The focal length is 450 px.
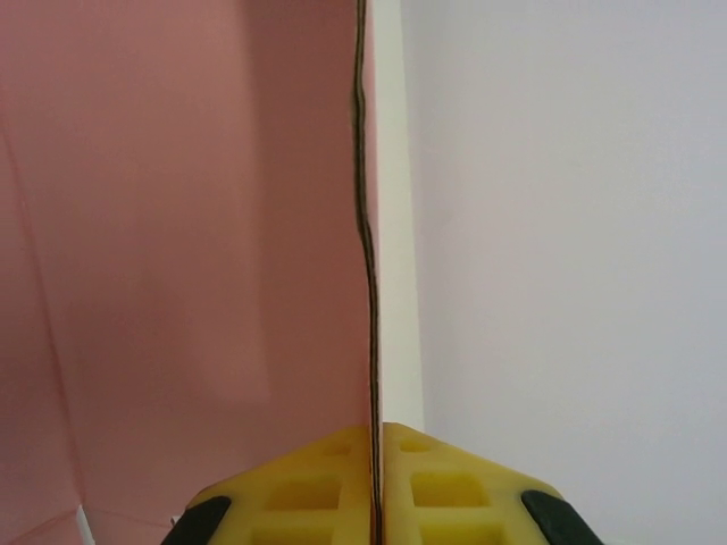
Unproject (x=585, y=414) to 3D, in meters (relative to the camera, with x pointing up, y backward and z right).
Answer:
(-0.150, -0.464, 0.231)

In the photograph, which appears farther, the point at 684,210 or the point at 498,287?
the point at 498,287

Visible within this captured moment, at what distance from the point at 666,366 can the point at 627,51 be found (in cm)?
28.3

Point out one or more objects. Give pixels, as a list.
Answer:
- pink card (183, 227)

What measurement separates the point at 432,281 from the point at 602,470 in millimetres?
275

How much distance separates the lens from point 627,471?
0.462 meters

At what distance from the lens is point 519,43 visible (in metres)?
0.379

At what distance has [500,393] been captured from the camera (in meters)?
0.498

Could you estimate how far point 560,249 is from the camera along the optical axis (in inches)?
16.65

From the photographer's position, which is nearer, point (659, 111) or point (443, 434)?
point (659, 111)

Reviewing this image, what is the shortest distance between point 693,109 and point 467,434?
1.306 ft

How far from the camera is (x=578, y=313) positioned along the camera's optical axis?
435mm

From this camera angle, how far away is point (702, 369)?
0.404 meters

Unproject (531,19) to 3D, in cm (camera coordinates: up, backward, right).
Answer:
(21.3, -37.0, 13.9)

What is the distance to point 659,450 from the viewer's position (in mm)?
441

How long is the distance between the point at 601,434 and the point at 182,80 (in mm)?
507

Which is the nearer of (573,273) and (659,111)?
(659,111)

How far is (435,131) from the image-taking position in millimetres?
430
